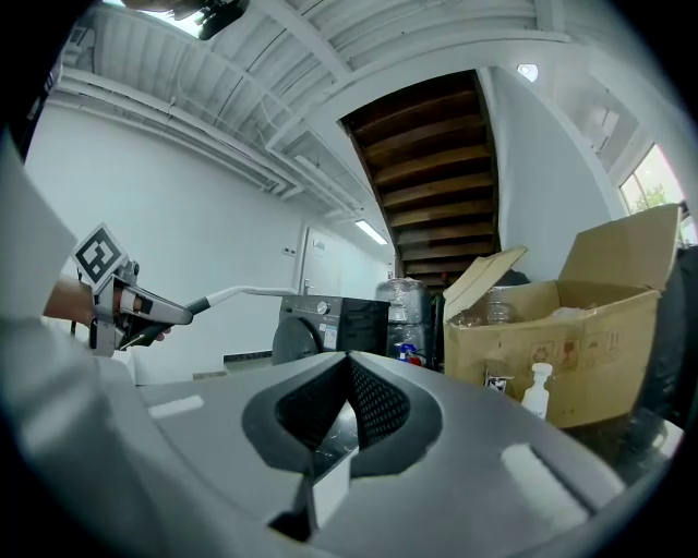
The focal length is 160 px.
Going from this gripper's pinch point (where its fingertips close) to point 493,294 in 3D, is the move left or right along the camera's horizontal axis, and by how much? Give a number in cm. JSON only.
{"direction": "right", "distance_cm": 54.4}

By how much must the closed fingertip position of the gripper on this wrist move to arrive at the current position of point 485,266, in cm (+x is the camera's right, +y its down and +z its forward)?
(48.2, -8.0, 38.0)

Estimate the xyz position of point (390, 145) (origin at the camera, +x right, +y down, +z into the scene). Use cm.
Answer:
(37.8, -120.5, 129.5)

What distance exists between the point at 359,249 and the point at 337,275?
990 millimetres

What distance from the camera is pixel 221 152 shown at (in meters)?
1.225

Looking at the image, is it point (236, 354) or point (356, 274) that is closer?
point (236, 354)

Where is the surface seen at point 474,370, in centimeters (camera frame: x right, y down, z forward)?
(25.0, 19.3, 25.9)

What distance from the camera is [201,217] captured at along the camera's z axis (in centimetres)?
133.4

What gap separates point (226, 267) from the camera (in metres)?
1.575

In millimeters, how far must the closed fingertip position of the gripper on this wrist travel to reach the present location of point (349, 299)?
696

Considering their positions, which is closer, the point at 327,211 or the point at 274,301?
the point at 274,301

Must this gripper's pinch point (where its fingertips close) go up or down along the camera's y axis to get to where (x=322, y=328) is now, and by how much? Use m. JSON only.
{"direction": "down", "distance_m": 0.214}

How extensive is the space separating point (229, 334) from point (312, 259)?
5.216 feet

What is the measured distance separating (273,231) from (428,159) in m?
2.009

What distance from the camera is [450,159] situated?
1.179 m

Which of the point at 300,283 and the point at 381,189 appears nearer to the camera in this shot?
the point at 381,189

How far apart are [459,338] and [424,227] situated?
73.60 inches

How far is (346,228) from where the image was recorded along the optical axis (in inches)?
134.07

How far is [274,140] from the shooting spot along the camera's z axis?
124.8cm

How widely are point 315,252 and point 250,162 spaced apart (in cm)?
159.5

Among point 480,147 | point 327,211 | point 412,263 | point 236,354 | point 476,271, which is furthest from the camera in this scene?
point 327,211

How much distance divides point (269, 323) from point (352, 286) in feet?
6.179

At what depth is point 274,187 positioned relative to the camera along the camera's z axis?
197.4 centimetres

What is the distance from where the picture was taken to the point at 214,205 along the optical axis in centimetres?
144.2

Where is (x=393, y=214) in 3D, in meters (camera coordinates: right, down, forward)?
(0.515, -0.725, 1.896)

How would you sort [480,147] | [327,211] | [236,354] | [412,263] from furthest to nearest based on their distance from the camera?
[327,211]
[412,263]
[236,354]
[480,147]

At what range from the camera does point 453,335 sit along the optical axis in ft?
1.036
